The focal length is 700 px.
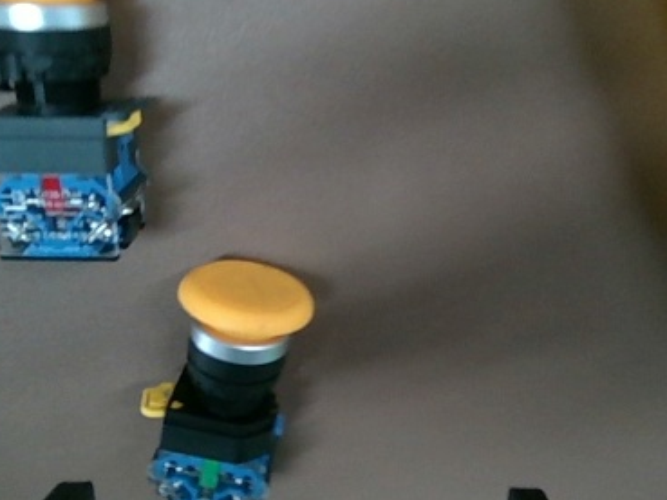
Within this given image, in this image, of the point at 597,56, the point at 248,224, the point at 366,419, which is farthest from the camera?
the point at 366,419

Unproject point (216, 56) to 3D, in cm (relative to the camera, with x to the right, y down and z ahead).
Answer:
(-3.4, -5.6, 20.2)

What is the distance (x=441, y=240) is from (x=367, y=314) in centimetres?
3.4

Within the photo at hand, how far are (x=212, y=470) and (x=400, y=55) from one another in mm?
136

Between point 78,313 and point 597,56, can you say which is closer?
point 597,56

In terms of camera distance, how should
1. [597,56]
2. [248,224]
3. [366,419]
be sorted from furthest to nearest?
[366,419], [248,224], [597,56]

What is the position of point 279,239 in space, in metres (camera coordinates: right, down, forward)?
(-0.017, -0.003, 0.219)

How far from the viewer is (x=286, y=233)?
0.717ft

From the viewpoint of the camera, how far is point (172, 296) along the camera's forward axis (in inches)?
8.92

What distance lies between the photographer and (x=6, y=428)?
0.798 ft

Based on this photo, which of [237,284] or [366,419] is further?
[366,419]

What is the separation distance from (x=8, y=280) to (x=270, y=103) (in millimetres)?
103

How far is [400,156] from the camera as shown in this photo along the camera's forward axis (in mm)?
210

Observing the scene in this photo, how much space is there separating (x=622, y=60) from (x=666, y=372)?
10.5 centimetres

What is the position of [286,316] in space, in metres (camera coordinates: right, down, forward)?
(-0.013, 0.019, 0.198)

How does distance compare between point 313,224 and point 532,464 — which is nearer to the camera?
point 313,224

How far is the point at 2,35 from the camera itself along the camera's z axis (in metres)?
0.171

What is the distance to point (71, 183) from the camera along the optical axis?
18.5cm

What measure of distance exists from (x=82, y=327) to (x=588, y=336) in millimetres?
165

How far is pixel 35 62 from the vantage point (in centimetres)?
17.3

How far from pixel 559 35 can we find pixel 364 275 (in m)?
0.092

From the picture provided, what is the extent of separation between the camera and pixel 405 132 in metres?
0.207

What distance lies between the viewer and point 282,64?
0.202m
